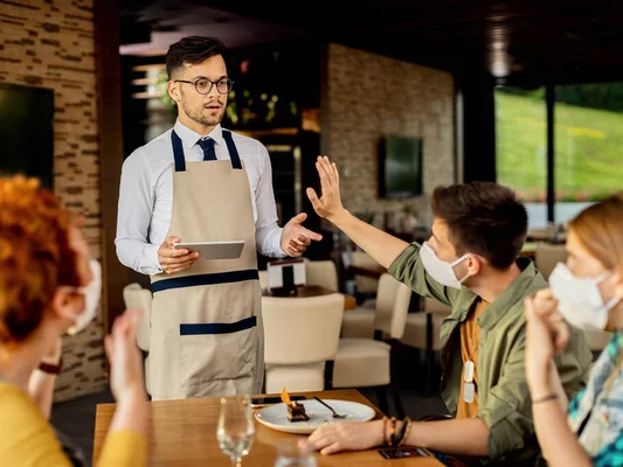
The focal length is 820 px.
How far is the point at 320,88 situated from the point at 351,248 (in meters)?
1.88

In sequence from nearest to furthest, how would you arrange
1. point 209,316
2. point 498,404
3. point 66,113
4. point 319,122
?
point 498,404
point 209,316
point 66,113
point 319,122

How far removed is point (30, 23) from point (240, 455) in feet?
15.3

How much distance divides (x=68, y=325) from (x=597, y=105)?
13189mm

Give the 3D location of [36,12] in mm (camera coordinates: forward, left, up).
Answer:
(5551, 1869, 1507)

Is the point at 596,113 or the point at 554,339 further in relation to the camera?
the point at 596,113

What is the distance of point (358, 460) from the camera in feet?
5.88

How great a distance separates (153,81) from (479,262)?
8.59 metres

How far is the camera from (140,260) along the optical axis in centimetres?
276

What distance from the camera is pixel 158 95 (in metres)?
9.99

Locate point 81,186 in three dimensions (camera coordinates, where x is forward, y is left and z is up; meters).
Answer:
(5.93, 1.67, 0.34)

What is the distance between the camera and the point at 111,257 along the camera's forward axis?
6.09 metres

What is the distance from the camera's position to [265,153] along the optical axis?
3.07 meters

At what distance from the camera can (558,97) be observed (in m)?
13.3

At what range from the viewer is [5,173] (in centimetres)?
521

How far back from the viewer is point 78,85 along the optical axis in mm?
5903

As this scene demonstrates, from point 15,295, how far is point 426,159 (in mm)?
10923

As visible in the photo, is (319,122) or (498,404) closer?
(498,404)

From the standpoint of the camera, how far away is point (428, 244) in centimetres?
217

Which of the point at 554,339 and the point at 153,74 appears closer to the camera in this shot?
the point at 554,339

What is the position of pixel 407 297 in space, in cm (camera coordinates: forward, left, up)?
(494, -58, -38)

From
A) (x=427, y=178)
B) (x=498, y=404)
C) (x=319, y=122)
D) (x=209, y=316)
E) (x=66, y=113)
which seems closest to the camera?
(x=498, y=404)

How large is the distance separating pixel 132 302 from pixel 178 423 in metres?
2.60
